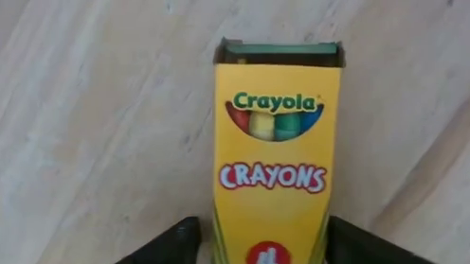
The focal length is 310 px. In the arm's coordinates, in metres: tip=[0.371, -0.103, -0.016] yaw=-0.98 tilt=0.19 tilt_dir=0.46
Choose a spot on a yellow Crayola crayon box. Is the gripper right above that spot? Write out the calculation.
Yellow Crayola crayon box: at (273, 170)
Where the gripper would land: (258, 226)
Error right in the picture ≈ 0.002 m
Error up in the picture ≈ 0.023 m
Picture right, in the arm's axes = (cos(yaw), sin(yaw)) = (cos(-0.98), sin(-0.98)) = (0.557, -0.830)
Picture up, in the arm's axes = (-sin(yaw), cos(yaw)) = (0.830, 0.557)
Move = error right · picture right + error up · picture up = 0.002 · (0.557, -0.830) + 0.023 · (0.830, 0.557) = (0.020, 0.011) m
Target = tip + move = (0.371, -0.103) + (0.020, 0.011) = (0.391, -0.092) m
Distance to move = √(0.020² + 0.011²) = 0.023 m
Lined up (within 0.02 m)? 0.023 ≥ 0.02, so no
